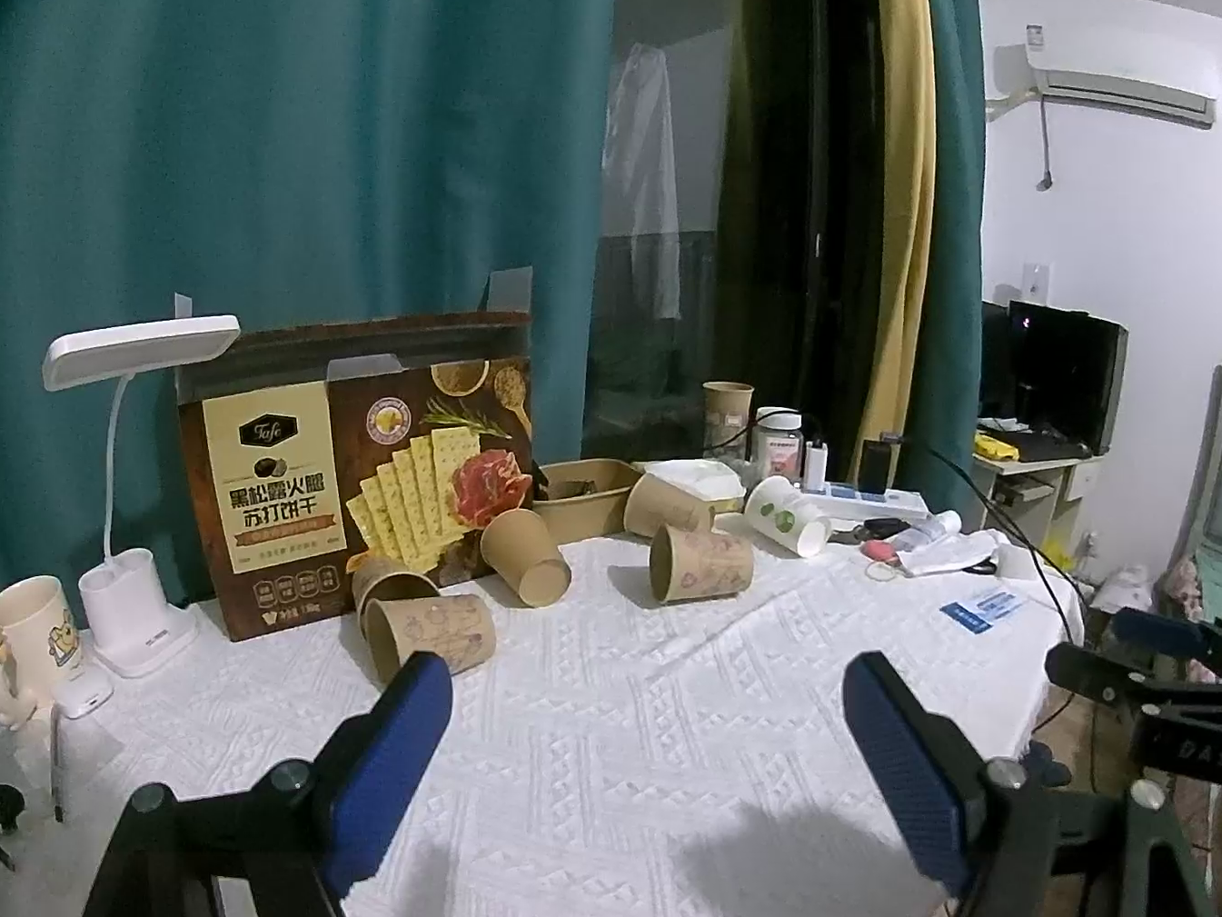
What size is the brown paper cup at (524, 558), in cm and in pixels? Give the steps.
Real span ~ 9.8 cm
Edges: (500, 515), (549, 604)
Span in pixels = sqrt((549 - 500)**2 + (604 - 515)**2) = 102 px
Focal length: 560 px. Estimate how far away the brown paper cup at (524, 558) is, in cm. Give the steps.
Depth = focal length * real span / span in pixels = 560 * 9.8 / 102 = 53.8 cm
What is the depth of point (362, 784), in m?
0.072
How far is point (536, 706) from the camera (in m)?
0.378
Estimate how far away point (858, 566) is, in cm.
59.0
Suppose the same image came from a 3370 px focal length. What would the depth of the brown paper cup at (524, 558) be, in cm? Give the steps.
Depth = focal length * real span / span in pixels = 3370 * 9.8 / 102 = 323.8 cm
